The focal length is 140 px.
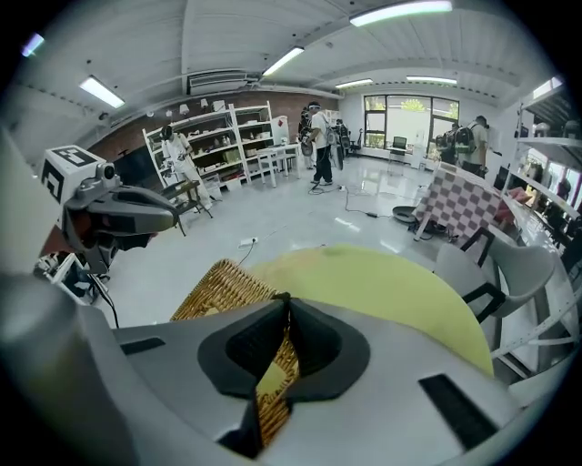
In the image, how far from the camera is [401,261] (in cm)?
26.0

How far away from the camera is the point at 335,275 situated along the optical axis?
10.48 inches

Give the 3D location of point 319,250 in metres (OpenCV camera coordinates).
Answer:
(0.071, 0.049, 0.322)

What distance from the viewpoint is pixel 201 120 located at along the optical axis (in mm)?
2320

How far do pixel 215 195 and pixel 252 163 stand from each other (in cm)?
143.0

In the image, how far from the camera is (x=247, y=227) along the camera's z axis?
175.7 cm

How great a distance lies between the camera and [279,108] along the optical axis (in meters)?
3.352

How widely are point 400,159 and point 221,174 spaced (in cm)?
552.1

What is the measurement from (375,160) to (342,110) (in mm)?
2456

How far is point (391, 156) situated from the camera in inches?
144.06

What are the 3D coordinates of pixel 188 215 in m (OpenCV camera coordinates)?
(-2.025, -0.301, 2.390)

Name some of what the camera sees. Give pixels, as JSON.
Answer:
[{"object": "weave", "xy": [219, 290]}]

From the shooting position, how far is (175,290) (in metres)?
1.067

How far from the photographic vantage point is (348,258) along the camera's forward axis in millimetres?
292

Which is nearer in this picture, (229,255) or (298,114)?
(229,255)

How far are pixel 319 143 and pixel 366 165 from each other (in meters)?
2.365

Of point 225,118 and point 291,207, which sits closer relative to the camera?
point 291,207

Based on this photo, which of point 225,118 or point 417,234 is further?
point 225,118
